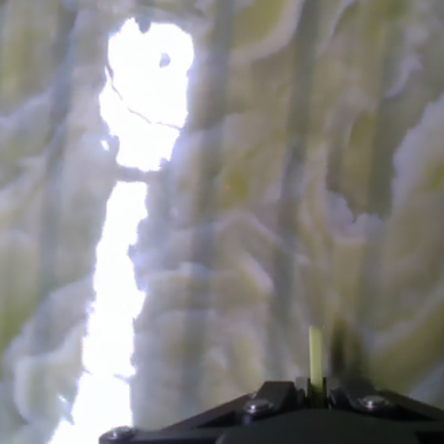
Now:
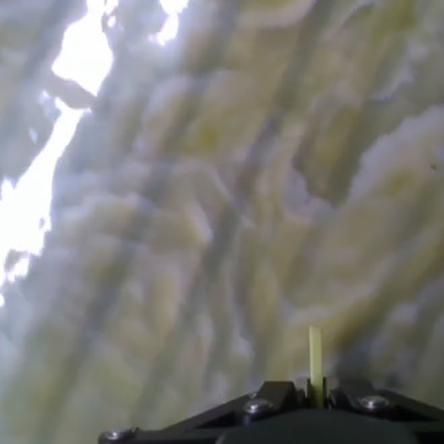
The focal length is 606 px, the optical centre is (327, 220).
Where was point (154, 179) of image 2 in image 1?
[199, 243]
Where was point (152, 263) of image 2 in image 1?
[222, 324]
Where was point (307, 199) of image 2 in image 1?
[353, 219]
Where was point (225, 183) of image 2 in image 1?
[268, 227]
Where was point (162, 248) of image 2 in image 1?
[227, 307]
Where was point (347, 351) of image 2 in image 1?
[440, 359]
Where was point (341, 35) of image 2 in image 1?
[336, 43]
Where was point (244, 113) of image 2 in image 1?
[265, 152]
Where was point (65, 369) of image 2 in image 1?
out of view
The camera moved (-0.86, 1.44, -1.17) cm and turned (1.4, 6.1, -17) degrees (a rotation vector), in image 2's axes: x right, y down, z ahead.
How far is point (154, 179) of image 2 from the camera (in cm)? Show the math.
Match in image 1: (199, 243)
Lens distortion: small
With the camera's turn undone = (199, 243) rotated by (-1.4, -6.1, 17) degrees = (127, 209)
Shift in y = 209 - 179 = 30 px
Pixels from centre = 209 - 220 = -11 px
Depth = (focal length · move down - pixels from centre · move ahead) / shift = (606 · 1.44 - (-11) · (-1.17)) / 30 = (872.64 - 12.87) / 30 = 859.77 / 30 = 28.7 cm
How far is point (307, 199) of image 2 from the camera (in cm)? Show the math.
Match in image 1: (353, 219)
Lens distortion: small
With the camera's turn undone = (353, 219) rotated by (-1.4, -6.1, 17) degrees = (286, 232)
Shift in y = 232 - 199 = 33 px
Pixels from centre = 232 - 220 = 12 px
Depth = (focal length · move down - pixels from centre · move ahead) / shift = (606 · 1.44 - 12 · (-1.17)) / 33 = (872.64 - (-14.04)) / 33 = 886.68 / 33 = 26.9 cm
